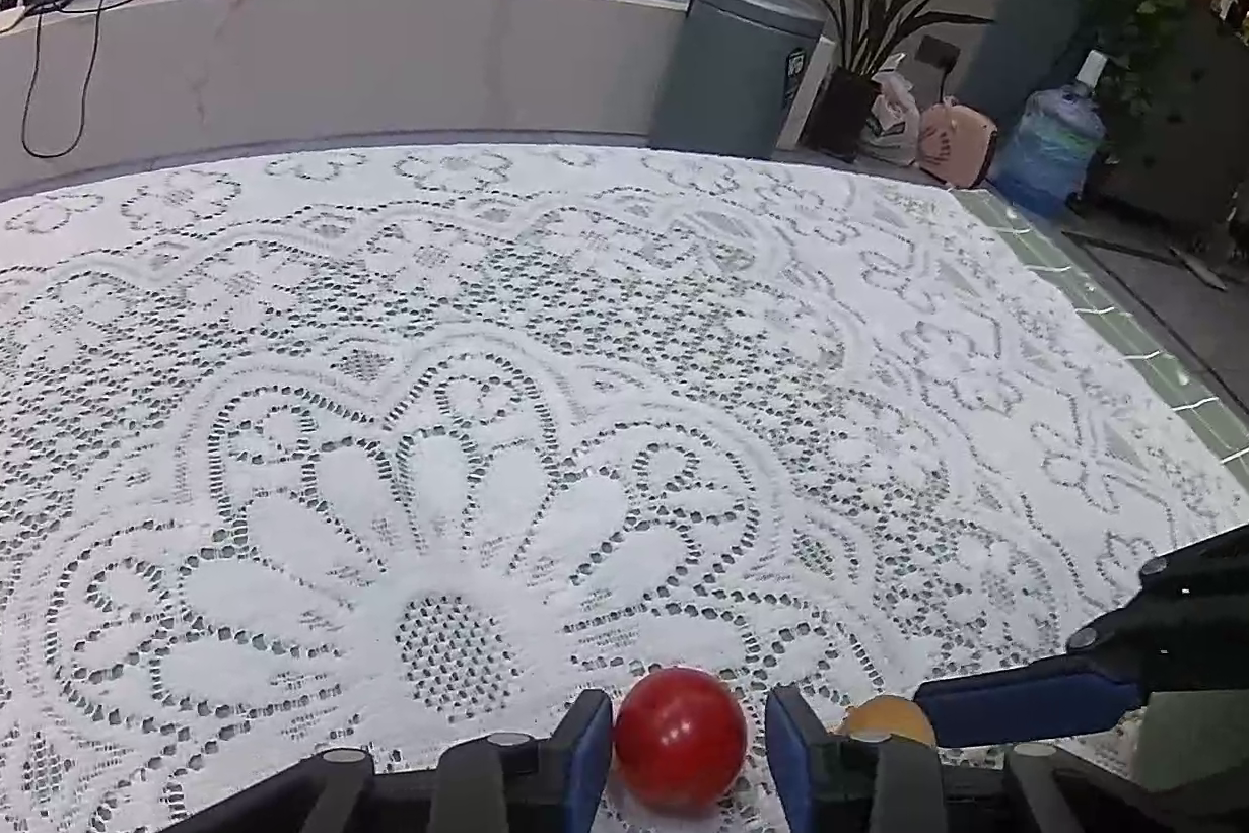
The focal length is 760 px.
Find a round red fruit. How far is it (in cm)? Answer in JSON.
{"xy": [681, 750], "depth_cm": 15.4}
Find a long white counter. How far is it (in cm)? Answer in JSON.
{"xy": [283, 53], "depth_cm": 97.2}
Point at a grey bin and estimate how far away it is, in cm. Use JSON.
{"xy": [740, 68], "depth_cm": 120.0}
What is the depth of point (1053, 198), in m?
2.029
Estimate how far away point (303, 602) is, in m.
0.171
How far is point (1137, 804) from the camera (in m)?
0.077
